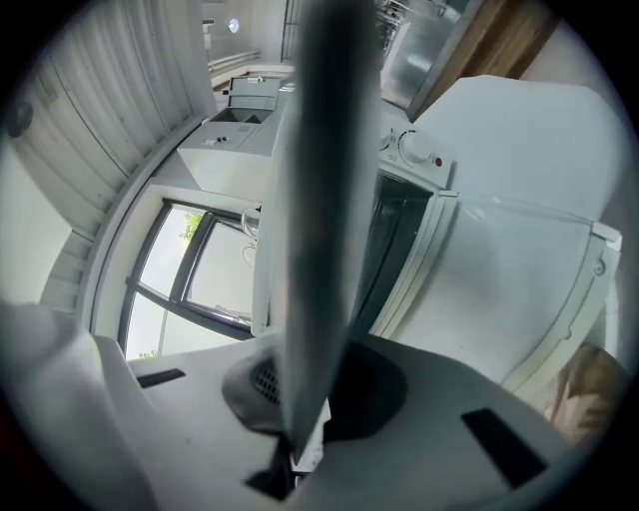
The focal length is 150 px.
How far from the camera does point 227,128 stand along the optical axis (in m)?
0.690

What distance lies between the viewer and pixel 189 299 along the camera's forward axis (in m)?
1.027

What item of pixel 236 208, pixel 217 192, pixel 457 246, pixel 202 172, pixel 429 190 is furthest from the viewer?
pixel 236 208

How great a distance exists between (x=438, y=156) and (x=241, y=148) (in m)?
0.856

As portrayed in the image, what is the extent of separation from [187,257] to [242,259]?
498 millimetres

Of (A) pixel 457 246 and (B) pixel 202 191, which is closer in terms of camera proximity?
(A) pixel 457 246

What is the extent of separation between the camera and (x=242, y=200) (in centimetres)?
102.6

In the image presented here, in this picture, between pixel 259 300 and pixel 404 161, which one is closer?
pixel 404 161

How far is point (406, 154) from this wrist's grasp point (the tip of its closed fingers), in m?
0.227

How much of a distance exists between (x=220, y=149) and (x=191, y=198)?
2.608ft

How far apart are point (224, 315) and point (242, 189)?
1040 millimetres

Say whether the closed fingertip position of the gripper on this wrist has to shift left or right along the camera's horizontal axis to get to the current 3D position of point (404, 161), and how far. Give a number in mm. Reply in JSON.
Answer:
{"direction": "right", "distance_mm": 121}

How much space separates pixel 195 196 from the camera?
105.0cm

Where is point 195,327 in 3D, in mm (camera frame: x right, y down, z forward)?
(-979, 591, 921)

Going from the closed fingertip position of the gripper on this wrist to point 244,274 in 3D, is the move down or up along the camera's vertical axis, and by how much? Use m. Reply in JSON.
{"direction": "down", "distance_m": 0.146}

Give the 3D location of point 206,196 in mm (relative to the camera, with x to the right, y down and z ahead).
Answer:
(-932, -475, 1033)

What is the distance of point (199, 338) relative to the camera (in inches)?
35.55

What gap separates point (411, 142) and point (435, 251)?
0.506 feet

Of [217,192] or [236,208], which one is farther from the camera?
[236,208]

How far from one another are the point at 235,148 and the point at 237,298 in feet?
3.790

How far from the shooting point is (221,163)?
70.4cm

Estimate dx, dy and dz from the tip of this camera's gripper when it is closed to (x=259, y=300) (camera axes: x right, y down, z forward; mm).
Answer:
(-94, 27, 132)

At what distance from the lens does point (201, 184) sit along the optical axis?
0.899m

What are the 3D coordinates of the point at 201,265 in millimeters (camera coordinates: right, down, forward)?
(-1048, 113, 1141)

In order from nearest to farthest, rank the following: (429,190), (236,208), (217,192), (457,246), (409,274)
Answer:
(457,246)
(429,190)
(409,274)
(217,192)
(236,208)

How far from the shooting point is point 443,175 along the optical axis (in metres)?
0.170

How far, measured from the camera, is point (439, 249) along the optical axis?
18.2 cm
